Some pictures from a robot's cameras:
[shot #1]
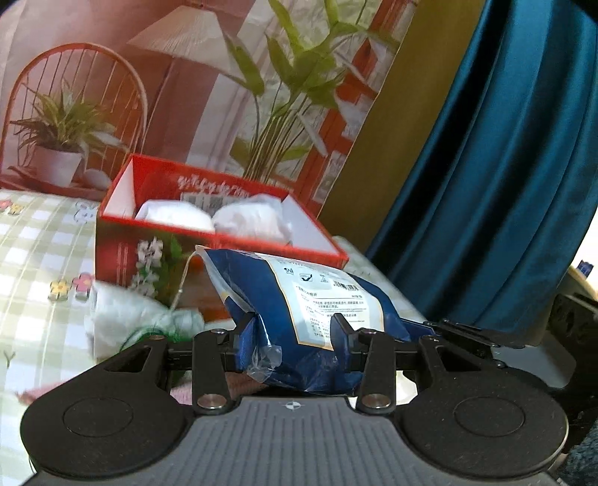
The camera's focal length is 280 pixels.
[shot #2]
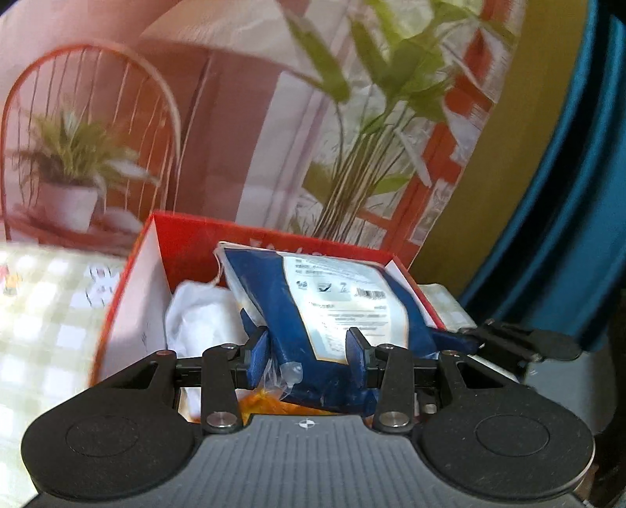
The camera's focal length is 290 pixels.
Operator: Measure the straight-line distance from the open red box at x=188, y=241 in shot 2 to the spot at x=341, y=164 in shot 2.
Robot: 284 mm
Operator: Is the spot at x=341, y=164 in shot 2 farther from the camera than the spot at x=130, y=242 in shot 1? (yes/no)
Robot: yes
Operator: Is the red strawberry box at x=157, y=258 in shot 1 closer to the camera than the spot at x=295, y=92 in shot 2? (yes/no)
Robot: yes
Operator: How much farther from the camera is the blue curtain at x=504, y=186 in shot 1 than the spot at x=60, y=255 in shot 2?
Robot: 153 mm
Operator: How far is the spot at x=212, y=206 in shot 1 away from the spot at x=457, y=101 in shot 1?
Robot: 790 mm
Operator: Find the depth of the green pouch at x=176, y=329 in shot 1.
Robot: 275 mm
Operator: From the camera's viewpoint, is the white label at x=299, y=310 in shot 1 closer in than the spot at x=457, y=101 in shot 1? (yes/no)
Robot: yes
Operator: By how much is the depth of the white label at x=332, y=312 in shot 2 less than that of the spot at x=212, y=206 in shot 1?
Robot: 307 mm
